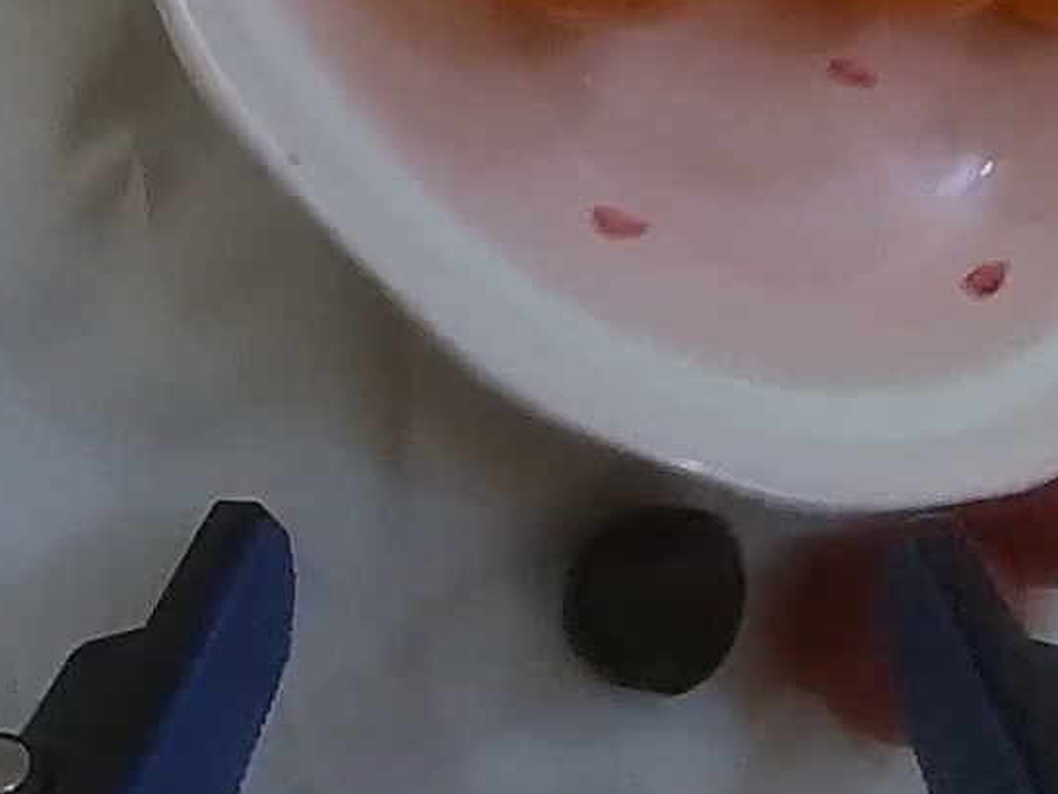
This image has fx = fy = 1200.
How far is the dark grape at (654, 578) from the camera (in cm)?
14.0
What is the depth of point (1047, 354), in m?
0.156
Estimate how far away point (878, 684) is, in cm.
13.7
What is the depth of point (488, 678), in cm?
13.2
